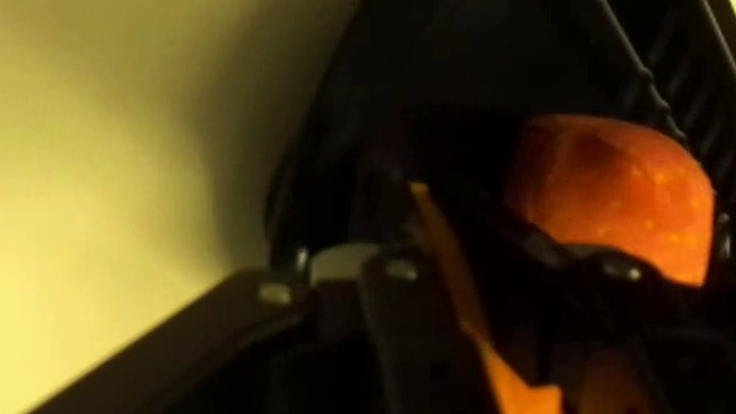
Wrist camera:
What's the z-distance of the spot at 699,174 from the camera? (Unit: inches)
around 9.3 in

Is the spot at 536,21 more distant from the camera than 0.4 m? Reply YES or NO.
NO

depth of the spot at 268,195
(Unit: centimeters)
around 19.3 cm

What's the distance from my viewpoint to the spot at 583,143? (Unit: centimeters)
around 23.4 cm

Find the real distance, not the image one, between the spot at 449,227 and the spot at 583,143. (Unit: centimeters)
around 8.2 cm

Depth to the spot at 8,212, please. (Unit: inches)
around 6.4 in

